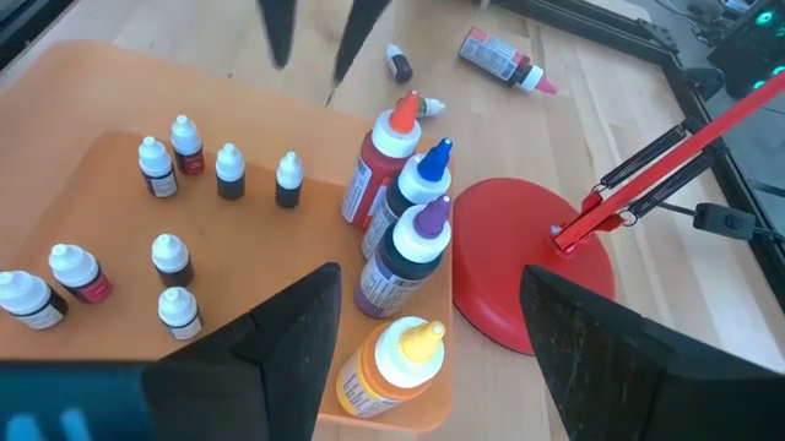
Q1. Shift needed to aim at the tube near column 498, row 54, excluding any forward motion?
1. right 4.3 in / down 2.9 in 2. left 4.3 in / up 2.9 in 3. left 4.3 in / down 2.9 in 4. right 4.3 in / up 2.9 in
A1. 4. right 4.3 in / up 2.9 in

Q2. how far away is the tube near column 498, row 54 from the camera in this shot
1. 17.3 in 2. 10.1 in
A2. 1. 17.3 in

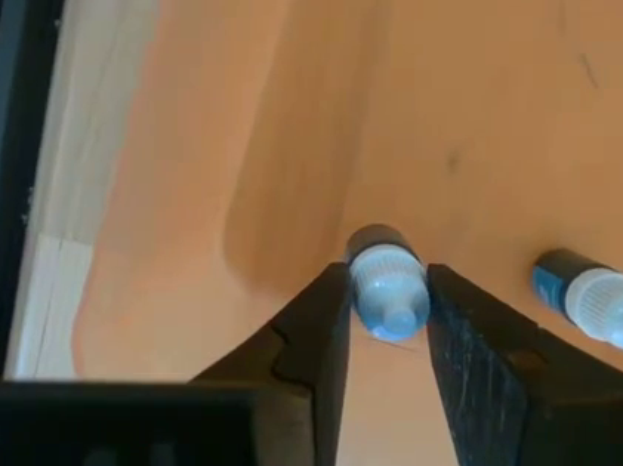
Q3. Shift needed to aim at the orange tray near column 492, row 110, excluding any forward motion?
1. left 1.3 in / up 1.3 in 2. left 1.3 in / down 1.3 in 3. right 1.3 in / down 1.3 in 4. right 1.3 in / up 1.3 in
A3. 4. right 1.3 in / up 1.3 in

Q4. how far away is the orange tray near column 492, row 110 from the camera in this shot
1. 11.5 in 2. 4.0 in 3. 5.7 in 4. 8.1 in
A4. 3. 5.7 in

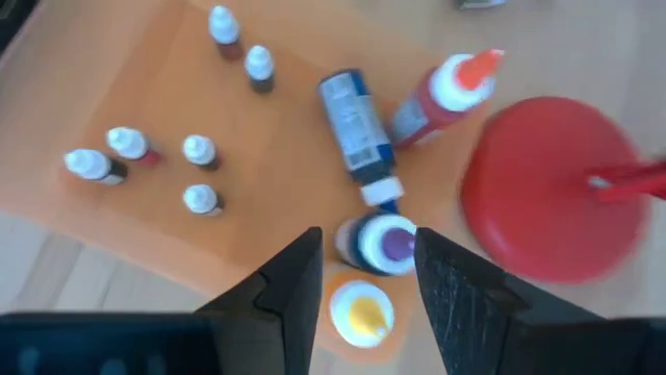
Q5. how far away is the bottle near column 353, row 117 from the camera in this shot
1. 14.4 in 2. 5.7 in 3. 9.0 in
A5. 3. 9.0 in

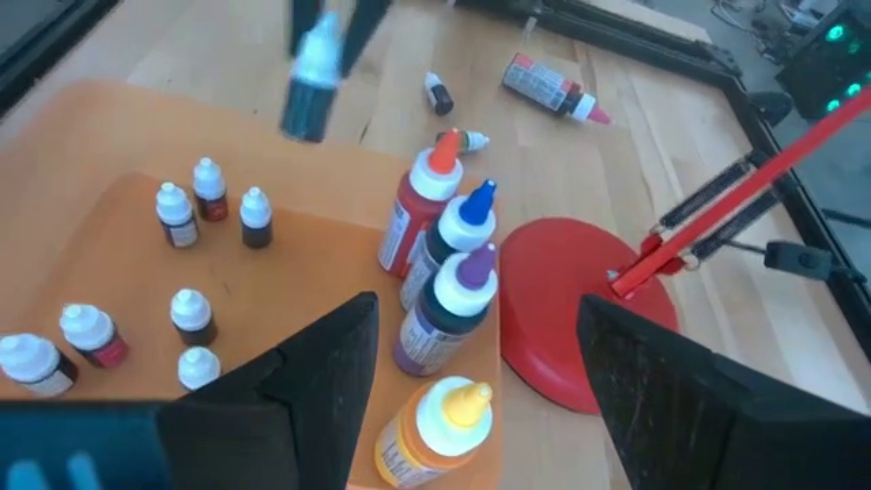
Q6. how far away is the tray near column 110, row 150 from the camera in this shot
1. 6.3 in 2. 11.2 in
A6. 2. 11.2 in

